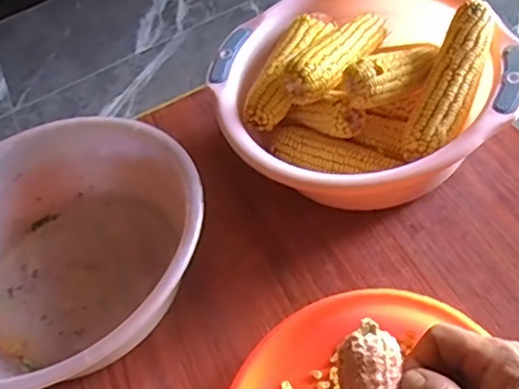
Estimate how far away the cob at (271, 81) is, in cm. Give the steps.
Opposite edges: (319, 13), (253, 128)
Actual size: about 14.0 cm
Apparent size = sqrt((319 - 253)^2 + (128 - 13)^2) = 133 px
Focal length: about 570 px
Distance from the camera = focal length * actual size / apparent size = 570 * 14.0 / 133 = 60.0 cm
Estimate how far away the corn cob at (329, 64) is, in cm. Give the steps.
Opposite edges: (290, 93), (380, 17)
Actual size: about 12.1 cm
Apparent size = sqrt((380 - 290)^2 + (93 - 17)^2) = 118 px
Distance from the camera = focal length * actual size / apparent size = 570 * 12.1 / 118 = 58.4 cm
